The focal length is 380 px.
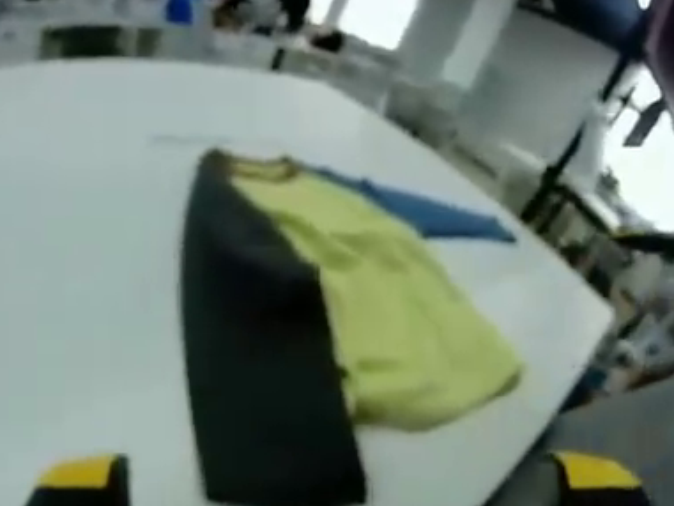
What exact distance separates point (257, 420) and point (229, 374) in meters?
0.040

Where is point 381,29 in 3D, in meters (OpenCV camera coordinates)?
(0.653, -3.389, 4.932)

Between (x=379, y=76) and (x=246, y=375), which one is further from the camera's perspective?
(x=379, y=76)

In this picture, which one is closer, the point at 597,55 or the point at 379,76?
the point at 379,76

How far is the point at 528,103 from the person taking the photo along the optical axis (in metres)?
4.245

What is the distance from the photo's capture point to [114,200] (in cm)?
34.2

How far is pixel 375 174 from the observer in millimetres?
668

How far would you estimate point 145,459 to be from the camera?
169 millimetres

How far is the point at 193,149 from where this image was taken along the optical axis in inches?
19.48

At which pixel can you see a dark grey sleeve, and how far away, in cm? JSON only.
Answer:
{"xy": [268, 365], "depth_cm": 24.0}

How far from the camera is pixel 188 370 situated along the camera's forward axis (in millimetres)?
228

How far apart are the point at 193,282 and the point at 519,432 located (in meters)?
0.319

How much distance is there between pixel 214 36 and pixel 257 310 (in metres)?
2.304

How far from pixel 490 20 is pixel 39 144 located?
487.5 cm

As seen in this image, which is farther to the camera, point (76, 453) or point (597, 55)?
point (597, 55)

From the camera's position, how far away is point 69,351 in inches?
7.84

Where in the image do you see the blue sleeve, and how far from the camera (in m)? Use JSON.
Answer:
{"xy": [436, 211], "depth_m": 0.619}

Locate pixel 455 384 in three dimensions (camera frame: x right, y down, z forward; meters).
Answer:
(0.105, 0.114, 0.305)

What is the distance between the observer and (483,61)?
4122mm
